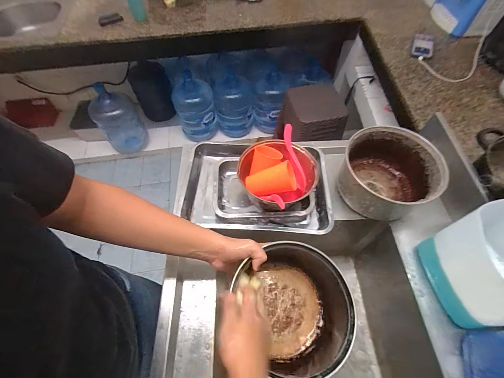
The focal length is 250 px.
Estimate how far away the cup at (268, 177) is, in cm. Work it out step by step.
Endpoints: (247, 190), (293, 171)
Actual size ~ 12.8 cm
Size in the image = sqrt((293 - 247)**2 + (190 - 171)**2) = 50 px
Distance from the camera = focal length * actual size / size in the image = 250 * 12.8 / 50 = 64.0 cm
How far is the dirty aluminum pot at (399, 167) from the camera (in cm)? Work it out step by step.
Endpoints: (337, 175), (449, 175)
Actual size ~ 29.7 cm
Size in the image = 449 - 337 = 112 px
Distance from the camera = focal length * actual size / size in the image = 250 * 29.7 / 112 = 66.3 cm
